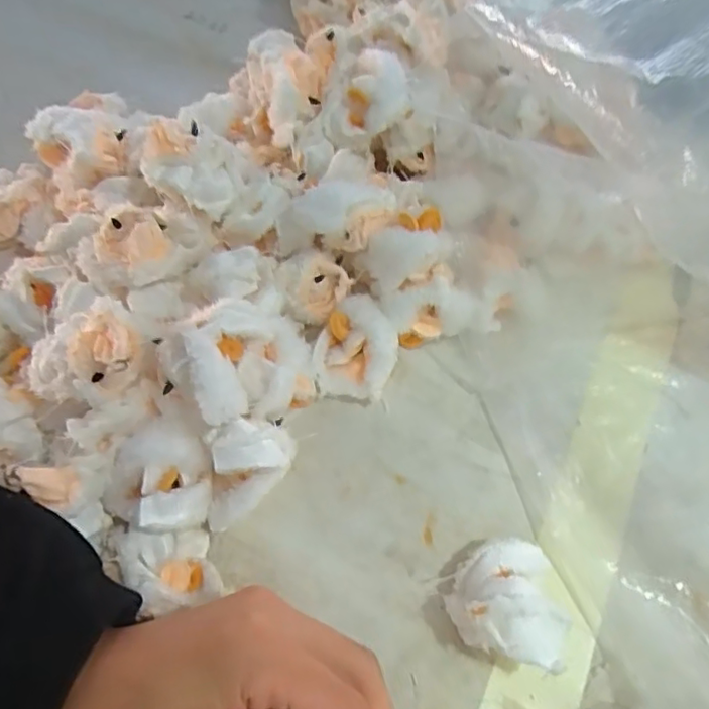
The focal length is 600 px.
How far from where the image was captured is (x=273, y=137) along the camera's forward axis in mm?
380

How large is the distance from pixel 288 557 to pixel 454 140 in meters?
0.28

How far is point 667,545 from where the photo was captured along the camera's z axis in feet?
1.08

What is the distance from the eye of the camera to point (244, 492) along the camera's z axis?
0.968 feet

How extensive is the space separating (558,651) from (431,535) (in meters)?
0.08

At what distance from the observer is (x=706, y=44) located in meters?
0.25

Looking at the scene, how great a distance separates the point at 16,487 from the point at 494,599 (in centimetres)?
22.2

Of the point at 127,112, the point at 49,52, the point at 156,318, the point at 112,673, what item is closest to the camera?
the point at 112,673

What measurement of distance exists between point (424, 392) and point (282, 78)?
21.2cm

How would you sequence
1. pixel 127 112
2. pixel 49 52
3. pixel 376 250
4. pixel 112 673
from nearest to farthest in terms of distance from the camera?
pixel 112 673
pixel 376 250
pixel 127 112
pixel 49 52

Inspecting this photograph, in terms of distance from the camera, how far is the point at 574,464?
0.35 metres

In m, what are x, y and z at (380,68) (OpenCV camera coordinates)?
(0.016, -0.172, 0.361)

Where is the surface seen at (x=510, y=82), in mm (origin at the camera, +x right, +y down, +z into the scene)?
(98, -171, 377)

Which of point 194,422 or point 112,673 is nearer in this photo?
point 112,673

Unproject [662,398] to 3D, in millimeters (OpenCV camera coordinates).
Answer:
(198, 28, 386)

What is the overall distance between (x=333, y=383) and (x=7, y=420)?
17.1cm

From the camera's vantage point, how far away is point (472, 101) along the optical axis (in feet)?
1.29

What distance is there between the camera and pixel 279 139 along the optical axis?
38.1cm

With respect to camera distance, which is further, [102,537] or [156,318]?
[156,318]

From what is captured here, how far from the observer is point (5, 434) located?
307 millimetres

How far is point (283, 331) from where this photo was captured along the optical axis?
34.0cm

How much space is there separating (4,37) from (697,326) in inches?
23.60

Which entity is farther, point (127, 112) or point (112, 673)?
point (127, 112)
